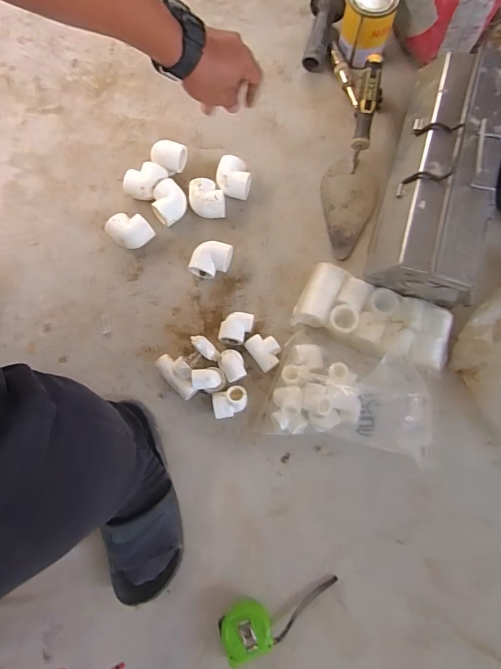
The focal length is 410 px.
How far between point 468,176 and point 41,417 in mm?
603

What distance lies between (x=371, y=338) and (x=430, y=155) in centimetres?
27.2

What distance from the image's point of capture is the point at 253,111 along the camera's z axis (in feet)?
2.387

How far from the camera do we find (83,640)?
0.563 meters

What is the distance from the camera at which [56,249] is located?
2.221 ft

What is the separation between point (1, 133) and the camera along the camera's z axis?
0.728 m

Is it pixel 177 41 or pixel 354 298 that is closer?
pixel 177 41

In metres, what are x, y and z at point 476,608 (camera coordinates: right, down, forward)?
(0.314, 0.380, 0.565)

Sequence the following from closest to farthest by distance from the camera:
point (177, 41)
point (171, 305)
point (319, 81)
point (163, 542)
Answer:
point (177, 41)
point (163, 542)
point (171, 305)
point (319, 81)

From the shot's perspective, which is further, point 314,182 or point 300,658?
point 314,182

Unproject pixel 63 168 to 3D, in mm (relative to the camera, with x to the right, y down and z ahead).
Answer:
(-325, -288, 706)

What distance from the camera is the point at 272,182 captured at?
2.306ft

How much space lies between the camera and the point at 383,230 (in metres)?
0.602

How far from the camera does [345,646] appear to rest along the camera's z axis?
0.562 metres

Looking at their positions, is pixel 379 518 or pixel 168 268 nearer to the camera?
pixel 379 518

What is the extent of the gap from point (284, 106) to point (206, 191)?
237 mm

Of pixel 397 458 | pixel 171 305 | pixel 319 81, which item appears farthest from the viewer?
pixel 319 81

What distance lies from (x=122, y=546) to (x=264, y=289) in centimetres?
42.1

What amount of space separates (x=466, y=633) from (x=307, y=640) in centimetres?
21.9

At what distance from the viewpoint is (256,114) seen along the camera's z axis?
0.729 metres

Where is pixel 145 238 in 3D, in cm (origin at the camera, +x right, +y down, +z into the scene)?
(-17.0, -15.5, 65.7)

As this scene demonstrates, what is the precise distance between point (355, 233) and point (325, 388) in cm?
27.4

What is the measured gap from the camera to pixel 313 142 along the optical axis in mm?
724
